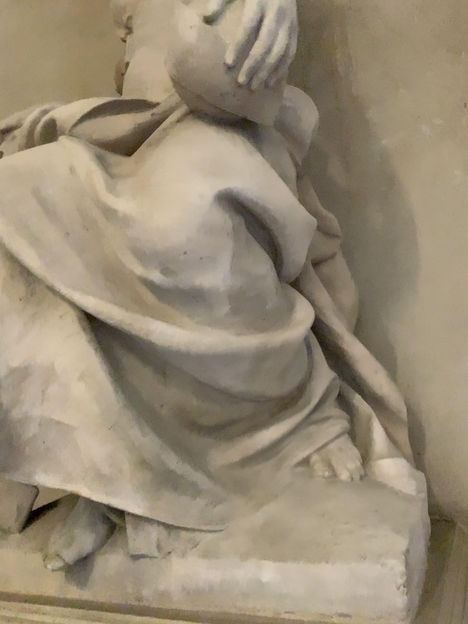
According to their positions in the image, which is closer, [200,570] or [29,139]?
[200,570]

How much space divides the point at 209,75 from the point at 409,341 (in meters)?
1.28

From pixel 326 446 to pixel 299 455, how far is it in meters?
0.10

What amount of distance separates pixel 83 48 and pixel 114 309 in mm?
2226

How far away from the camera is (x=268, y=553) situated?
128cm

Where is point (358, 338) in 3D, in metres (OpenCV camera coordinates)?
(0.51, 0.12, 2.18)

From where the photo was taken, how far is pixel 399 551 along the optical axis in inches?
46.4

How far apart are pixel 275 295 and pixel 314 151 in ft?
3.82

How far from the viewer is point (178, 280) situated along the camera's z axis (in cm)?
129

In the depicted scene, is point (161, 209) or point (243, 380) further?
point (243, 380)

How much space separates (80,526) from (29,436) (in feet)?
1.11

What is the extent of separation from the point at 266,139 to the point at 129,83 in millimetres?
743

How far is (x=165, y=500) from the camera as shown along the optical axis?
55.4 inches

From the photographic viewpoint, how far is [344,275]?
6.78ft

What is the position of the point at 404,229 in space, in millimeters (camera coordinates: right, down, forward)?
(678, -324, 2090)

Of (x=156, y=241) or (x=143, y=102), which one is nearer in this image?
(x=156, y=241)

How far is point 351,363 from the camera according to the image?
71.0 inches

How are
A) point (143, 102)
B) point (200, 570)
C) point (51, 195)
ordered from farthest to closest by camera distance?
point (143, 102)
point (51, 195)
point (200, 570)

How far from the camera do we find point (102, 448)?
1.36 meters

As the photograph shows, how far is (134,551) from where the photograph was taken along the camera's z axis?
4.65 feet

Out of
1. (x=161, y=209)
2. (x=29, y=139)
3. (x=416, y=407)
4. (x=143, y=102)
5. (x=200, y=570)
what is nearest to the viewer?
(x=161, y=209)

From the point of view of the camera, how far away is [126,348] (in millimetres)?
1451

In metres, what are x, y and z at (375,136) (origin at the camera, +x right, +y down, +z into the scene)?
(0.59, -0.73, 2.19)
